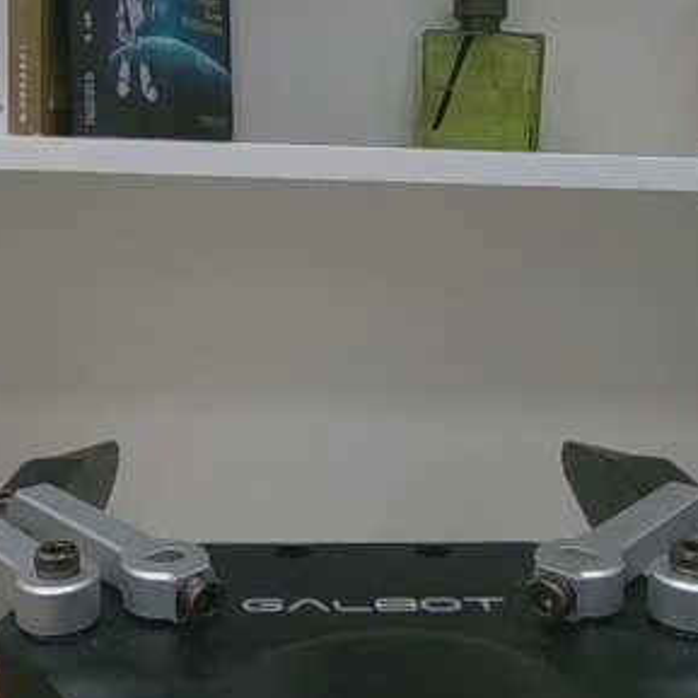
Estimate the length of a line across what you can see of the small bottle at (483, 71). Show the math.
True size ≈ 9.2 cm
Edge pixels: (420, 69), (543, 73)
Size in the image = √((543 - 420)² + (73 - 69)²) = 123 px
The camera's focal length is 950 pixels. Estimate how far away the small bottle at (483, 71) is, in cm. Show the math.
Depth = focal length · true size / size in the image = 950 · 9.2 / 123 = 71.1 cm
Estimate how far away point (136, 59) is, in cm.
58.4
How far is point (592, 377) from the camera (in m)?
0.771
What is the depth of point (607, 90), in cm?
74.9
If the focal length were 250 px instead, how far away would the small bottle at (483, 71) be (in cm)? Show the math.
Depth = focal length · true size / size in the image = 250 · 9.2 / 123 = 18.7 cm
